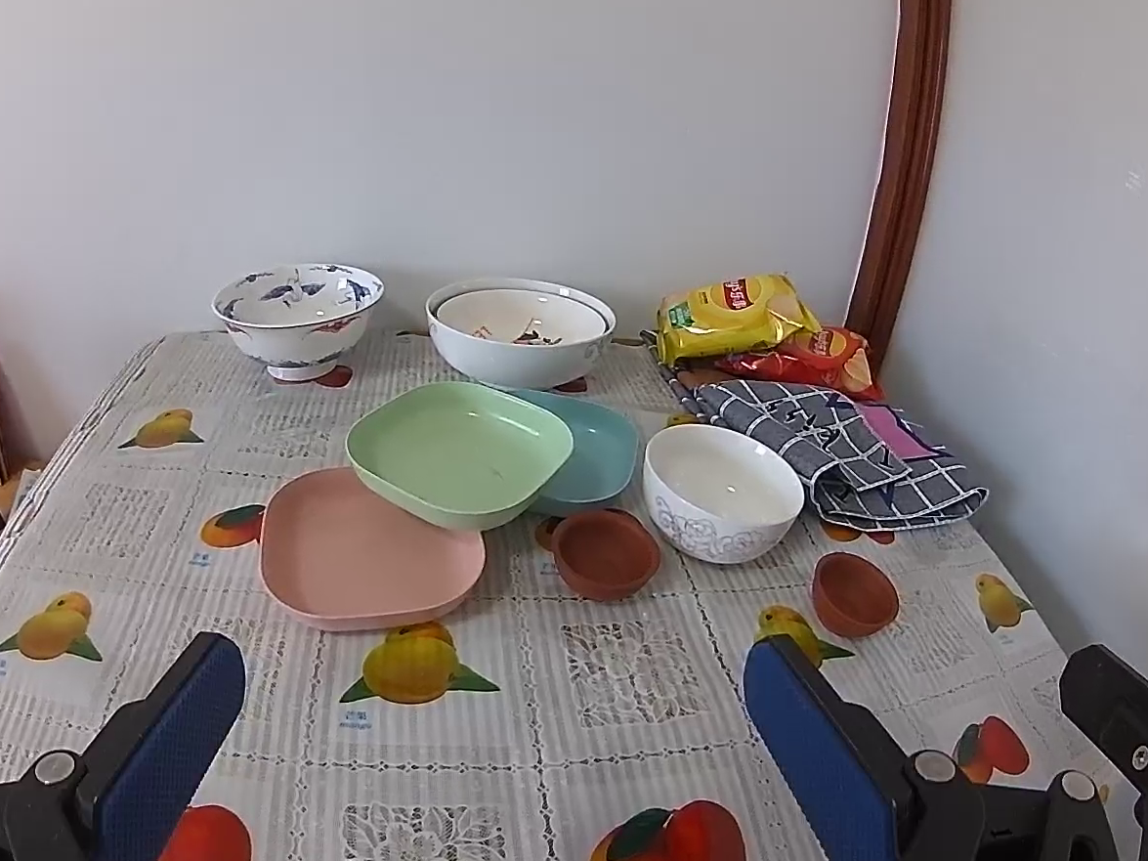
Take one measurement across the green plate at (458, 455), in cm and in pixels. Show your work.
True size ≈ 13.6 cm
Edge pixels: (376, 410), (539, 492)
Size in pixels = √((539 - 376)² + (492 - 410)²) = 182 px
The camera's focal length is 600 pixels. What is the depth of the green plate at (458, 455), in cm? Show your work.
Distance = focal length × true size / size in pixels = 600 × 13.6 / 182 = 44.8 cm
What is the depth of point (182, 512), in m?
0.421
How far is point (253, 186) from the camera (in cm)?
60.6
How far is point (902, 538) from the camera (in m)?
0.452
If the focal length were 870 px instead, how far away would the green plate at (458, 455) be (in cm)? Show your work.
Distance = focal length × true size / size in pixels = 870 × 13.6 / 182 = 65.0 cm
